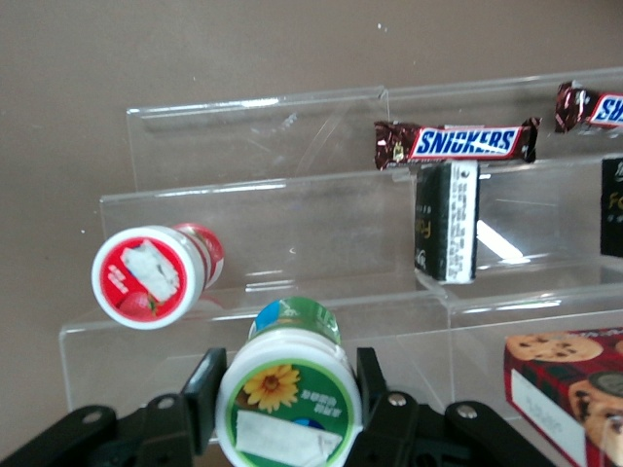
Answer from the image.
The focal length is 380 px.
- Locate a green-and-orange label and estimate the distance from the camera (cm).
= (287, 403), 13 cm
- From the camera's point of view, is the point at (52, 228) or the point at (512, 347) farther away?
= point at (52, 228)
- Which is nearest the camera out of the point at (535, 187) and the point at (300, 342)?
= point at (300, 342)
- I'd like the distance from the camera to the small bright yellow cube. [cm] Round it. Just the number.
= not found
